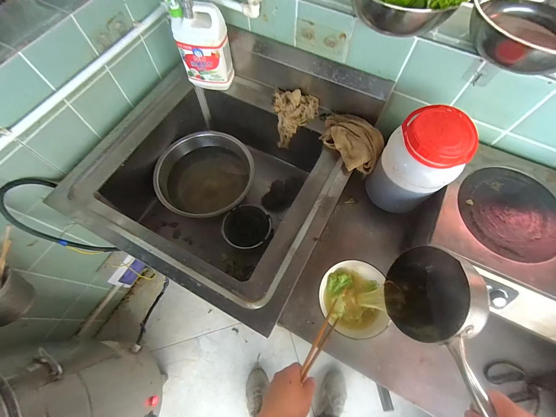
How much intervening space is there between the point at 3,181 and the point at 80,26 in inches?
16.06

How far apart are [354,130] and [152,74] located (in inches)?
26.48

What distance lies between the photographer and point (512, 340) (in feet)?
2.143

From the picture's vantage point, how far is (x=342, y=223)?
768mm

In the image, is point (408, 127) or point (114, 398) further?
point (114, 398)

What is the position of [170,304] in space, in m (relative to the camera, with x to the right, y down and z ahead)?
(-0.508, 0.453, 1.263)

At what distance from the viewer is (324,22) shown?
0.655m

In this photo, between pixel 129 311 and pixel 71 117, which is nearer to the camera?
pixel 71 117

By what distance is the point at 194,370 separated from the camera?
123.8 cm

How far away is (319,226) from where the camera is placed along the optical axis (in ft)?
2.212

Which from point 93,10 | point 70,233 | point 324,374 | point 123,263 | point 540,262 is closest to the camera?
point 540,262

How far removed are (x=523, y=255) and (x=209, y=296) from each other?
700 millimetres

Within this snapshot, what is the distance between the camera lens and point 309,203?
71.3cm

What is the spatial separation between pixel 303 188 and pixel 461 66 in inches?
17.64

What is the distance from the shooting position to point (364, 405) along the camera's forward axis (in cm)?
114.8

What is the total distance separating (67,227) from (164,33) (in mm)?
674

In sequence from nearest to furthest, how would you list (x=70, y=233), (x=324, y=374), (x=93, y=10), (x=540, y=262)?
1. (x=540, y=262)
2. (x=93, y=10)
3. (x=70, y=233)
4. (x=324, y=374)

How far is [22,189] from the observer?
2.224 ft

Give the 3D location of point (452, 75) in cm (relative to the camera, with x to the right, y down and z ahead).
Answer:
(40.2, -30.6, 61.6)

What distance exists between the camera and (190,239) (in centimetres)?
93.9

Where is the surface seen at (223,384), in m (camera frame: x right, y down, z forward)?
(-0.250, 0.811, 1.232)

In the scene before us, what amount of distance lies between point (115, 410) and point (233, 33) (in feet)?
4.004

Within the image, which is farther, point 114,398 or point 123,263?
point 123,263
